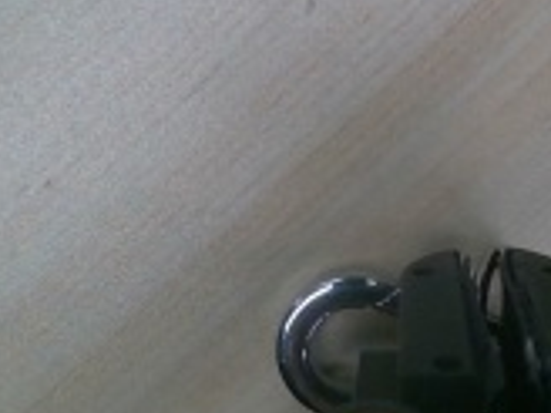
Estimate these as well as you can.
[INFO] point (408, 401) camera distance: 0.071 metres.
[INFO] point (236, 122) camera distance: 0.110 metres.
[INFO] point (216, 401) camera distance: 0.115 metres.
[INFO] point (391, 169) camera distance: 0.111 metres.
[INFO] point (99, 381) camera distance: 0.114 metres.
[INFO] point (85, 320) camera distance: 0.113 metres.
